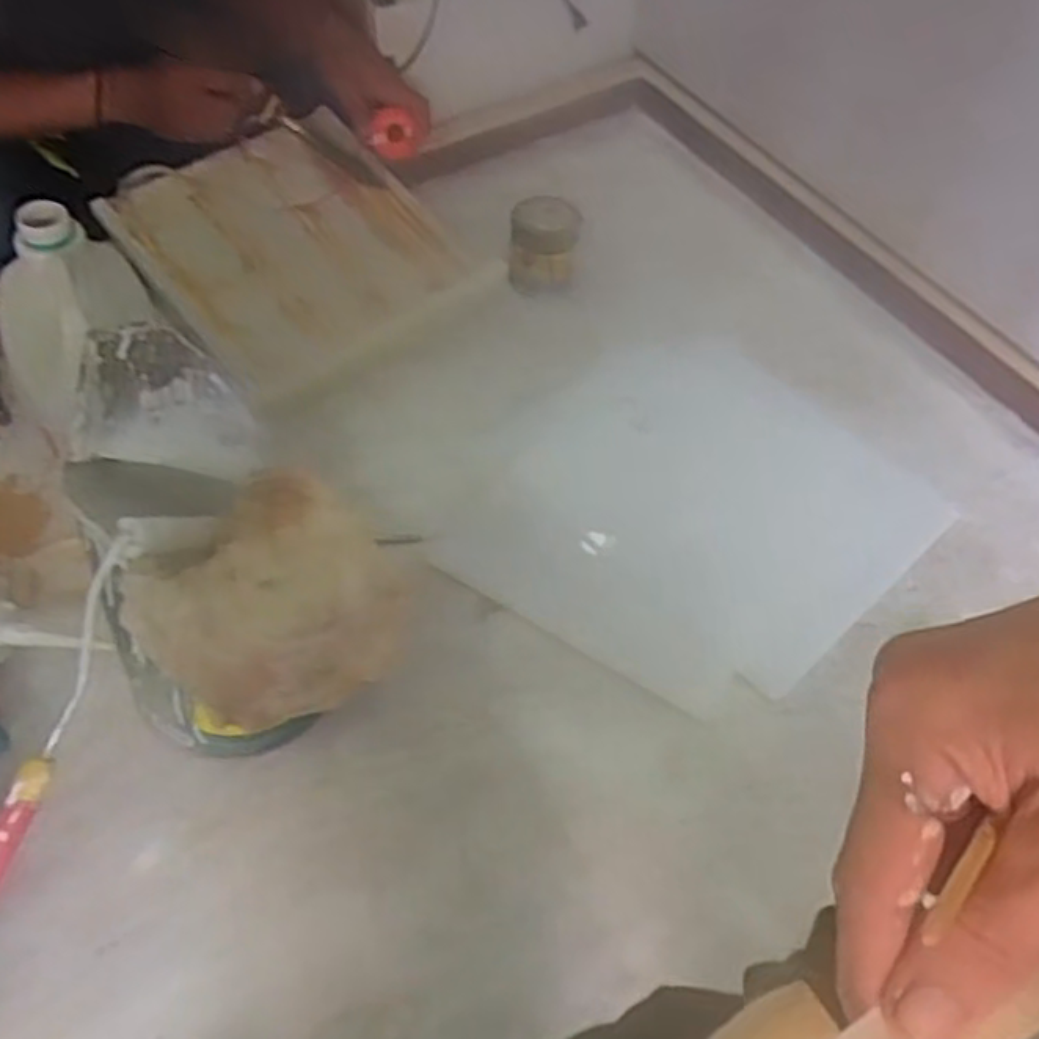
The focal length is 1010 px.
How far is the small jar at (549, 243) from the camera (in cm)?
103.8
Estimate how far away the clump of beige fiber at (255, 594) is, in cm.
63.3
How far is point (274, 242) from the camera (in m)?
0.994
